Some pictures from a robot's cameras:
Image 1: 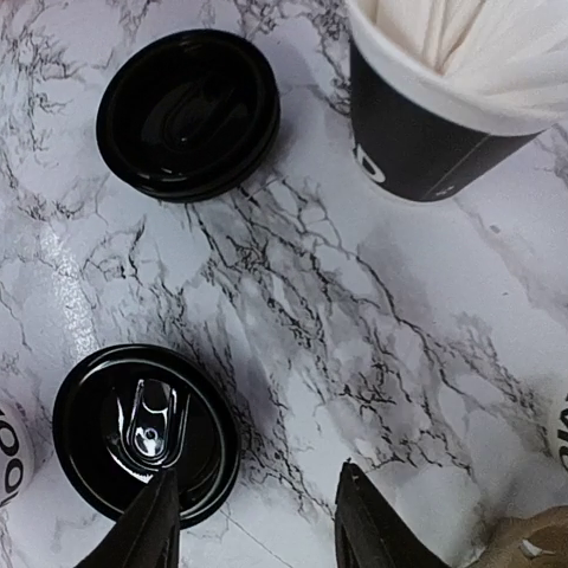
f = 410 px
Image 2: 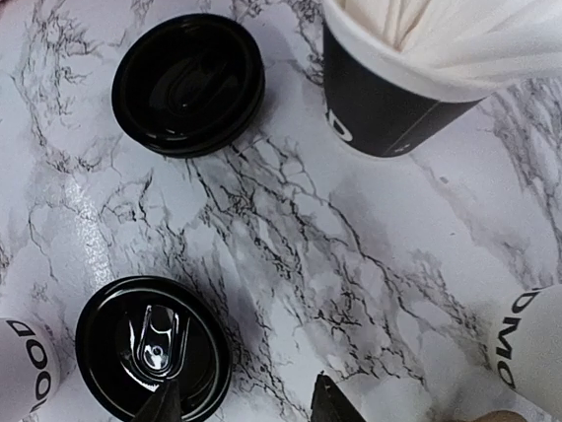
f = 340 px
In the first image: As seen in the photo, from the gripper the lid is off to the left.
